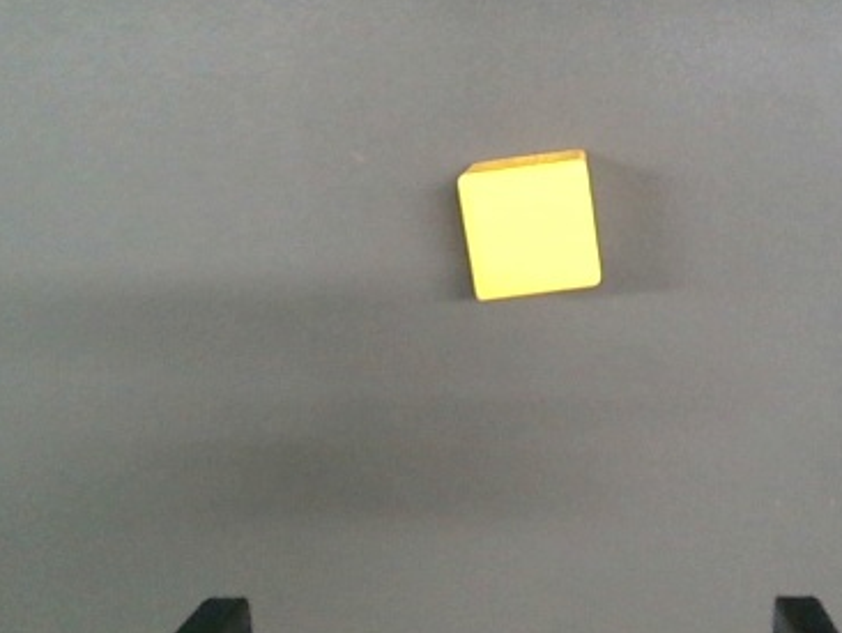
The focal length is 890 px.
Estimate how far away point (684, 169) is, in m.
0.388
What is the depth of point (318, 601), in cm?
44.1
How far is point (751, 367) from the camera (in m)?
0.410
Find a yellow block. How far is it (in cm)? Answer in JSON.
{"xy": [525, 206], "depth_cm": 34.1}
